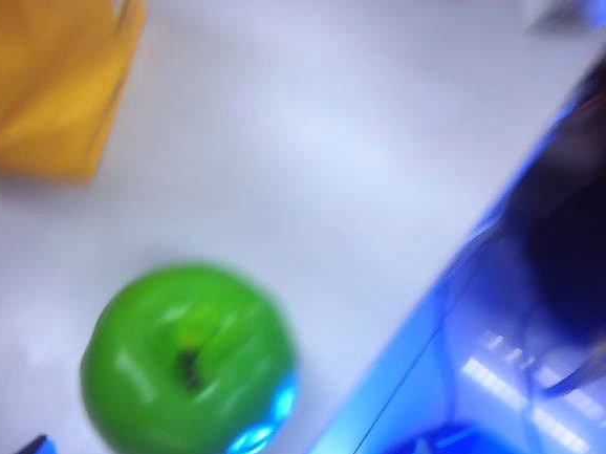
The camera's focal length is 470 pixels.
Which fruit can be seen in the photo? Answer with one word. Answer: Apple
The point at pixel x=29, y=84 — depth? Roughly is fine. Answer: 8 inches
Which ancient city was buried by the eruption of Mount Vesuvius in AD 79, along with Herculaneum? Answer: The Roman city of Pompeii was buried by the eruption.
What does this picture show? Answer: A blurry view of a green apple on a pale surface, with an orange-yellow object in one corner and a shiny blue-lit surface along the right side.
